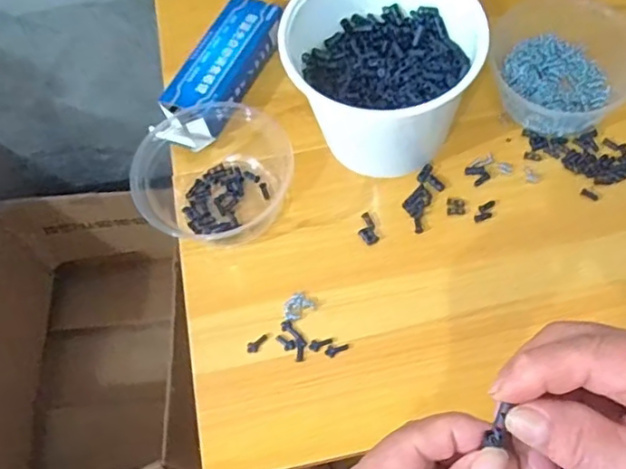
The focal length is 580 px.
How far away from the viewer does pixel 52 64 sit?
32.41 inches

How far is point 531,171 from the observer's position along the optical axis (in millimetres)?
541

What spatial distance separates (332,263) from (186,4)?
1.184 feet

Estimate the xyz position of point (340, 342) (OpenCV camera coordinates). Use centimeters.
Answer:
(2.4, 9.3, 49.0)

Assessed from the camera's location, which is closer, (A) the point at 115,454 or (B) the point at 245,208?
(B) the point at 245,208

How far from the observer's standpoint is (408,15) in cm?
55.6

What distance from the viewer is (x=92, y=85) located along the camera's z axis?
33.97 inches

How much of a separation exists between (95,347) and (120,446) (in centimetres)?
17.9

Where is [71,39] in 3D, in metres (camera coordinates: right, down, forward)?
(-0.291, -0.233, 0.810)

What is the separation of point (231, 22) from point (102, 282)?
603mm

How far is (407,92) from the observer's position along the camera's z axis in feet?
1.620

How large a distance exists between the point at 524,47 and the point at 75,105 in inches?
23.66

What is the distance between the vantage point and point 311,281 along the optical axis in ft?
1.709

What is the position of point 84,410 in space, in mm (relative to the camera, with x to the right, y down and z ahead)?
(-383, 304, 1015)

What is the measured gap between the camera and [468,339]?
0.470 metres

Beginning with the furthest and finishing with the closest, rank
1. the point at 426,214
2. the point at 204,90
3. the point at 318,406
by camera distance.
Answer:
the point at 204,90, the point at 426,214, the point at 318,406

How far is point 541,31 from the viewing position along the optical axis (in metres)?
0.592

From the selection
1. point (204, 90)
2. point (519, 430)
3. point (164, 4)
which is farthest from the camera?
point (164, 4)

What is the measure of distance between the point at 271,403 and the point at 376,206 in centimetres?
20.3

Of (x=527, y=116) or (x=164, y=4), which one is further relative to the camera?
(x=164, y=4)

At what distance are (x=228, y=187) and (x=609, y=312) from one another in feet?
1.178

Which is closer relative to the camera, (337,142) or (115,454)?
(337,142)

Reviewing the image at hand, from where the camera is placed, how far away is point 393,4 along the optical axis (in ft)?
1.832
